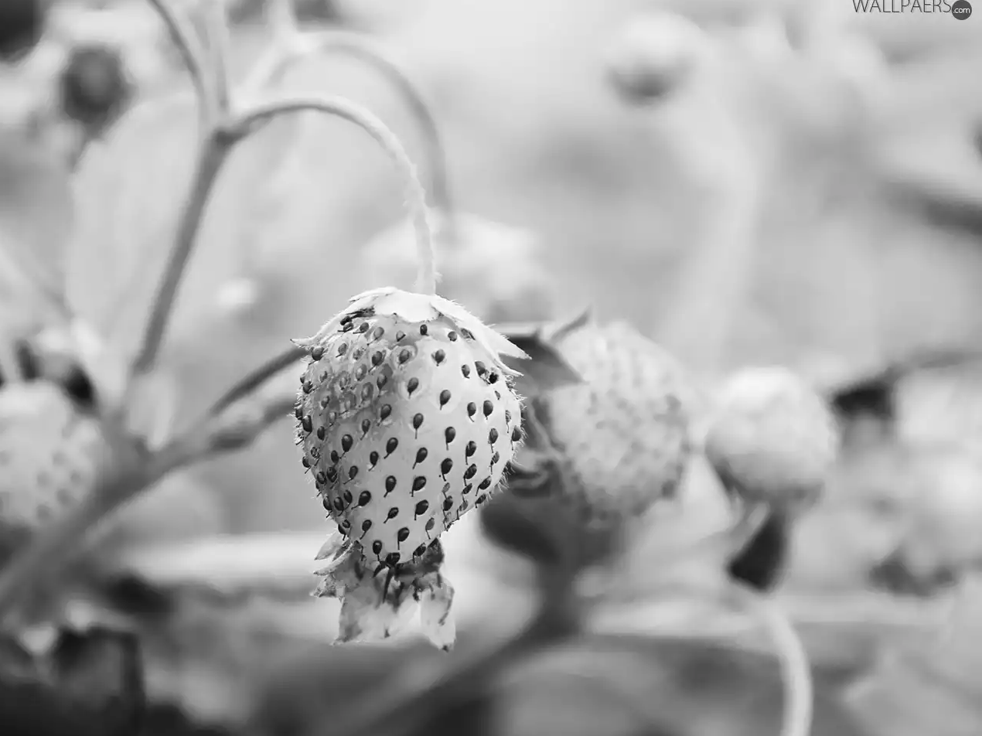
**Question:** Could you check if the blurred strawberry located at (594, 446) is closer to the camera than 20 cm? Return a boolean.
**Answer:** True

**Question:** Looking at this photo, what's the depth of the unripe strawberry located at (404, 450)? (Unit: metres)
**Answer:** Roughly 0.118 m

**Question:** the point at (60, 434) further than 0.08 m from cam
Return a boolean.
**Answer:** True

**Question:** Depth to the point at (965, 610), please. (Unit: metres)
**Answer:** Roughly 0.176 m

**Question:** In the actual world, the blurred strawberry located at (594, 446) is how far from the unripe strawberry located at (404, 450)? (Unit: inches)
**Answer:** Roughly 0.8 in

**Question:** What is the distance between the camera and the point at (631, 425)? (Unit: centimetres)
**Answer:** Roughly 13.4 cm

